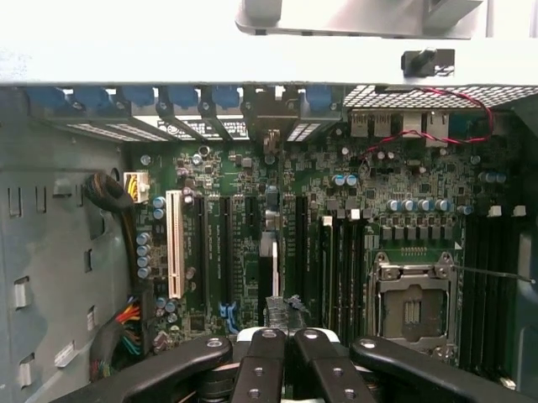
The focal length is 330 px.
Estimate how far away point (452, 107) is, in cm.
22.9
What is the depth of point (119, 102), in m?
0.155
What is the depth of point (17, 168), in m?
0.151
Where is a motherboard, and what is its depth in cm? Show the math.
Pixel: (322, 222)
Opposite edges: (136, 225), (469, 240)
Apparent size = sqrt((469 - 136)**2 + (240 - 225)**2) = 333 px
Actual size ~ 27.8 cm
Depth = focal length * actual size / apparent size = 330 * 27.8 / 333 = 27.5 cm
